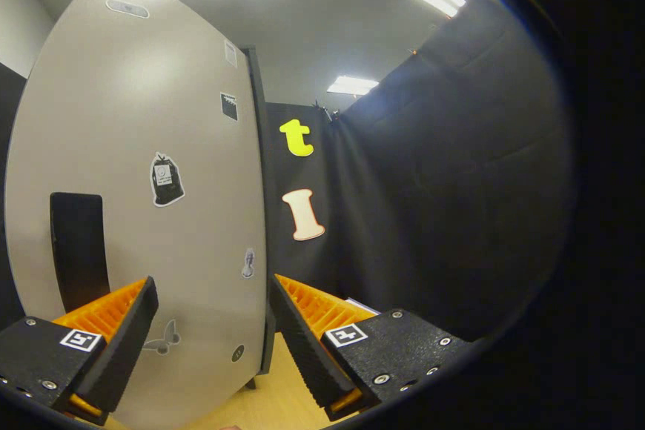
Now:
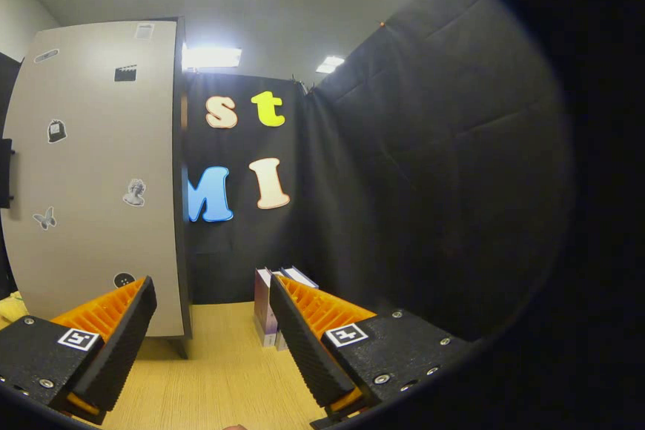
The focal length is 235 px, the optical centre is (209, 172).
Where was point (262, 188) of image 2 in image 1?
[296, 220]
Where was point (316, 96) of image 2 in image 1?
[342, 123]
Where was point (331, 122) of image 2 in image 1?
[360, 152]
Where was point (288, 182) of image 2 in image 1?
[321, 213]
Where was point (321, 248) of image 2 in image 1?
[355, 275]
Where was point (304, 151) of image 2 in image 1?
[334, 181]
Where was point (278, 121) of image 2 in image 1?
[307, 151]
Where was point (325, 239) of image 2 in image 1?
[359, 266]
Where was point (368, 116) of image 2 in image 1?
[399, 148]
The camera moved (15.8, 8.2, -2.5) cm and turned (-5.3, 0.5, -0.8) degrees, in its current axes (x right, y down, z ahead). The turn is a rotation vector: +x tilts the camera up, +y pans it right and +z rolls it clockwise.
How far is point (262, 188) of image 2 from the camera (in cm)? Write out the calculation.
Match in image 1: (296, 220)
Lens distortion: too large to triangulate
Depth ≈ 110.0 cm
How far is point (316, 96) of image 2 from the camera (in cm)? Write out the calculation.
Match in image 1: (342, 123)
Lens distortion: too large to triangulate
Depth ≈ 121.0 cm
